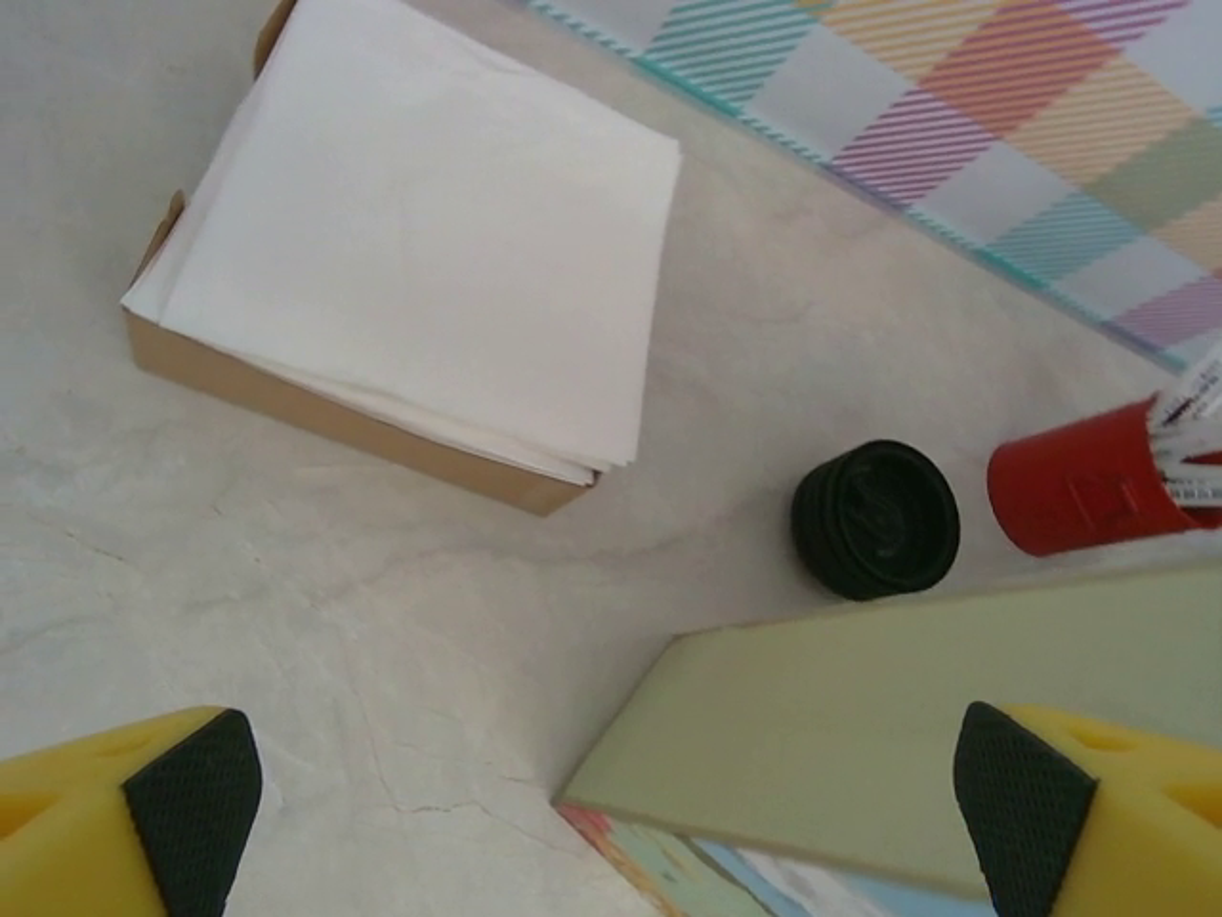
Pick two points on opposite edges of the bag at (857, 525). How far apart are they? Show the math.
True size: about 10.1 cm
Endpoints: (793, 542), (956, 501)
Apparent size = sqrt((956 - 793)^2 + (542 - 501)^2) = 168 px
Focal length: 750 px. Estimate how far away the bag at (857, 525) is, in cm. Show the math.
Distance from the camera = focal length * true size / apparent size = 750 * 10.1 / 168 = 45.1 cm
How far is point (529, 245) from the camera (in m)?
0.366
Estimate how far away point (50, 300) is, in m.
0.322
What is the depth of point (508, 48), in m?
0.481
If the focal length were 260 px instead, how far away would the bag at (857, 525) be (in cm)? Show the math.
Distance from the camera = focal length * true size / apparent size = 260 * 10.1 / 168 = 15.6 cm
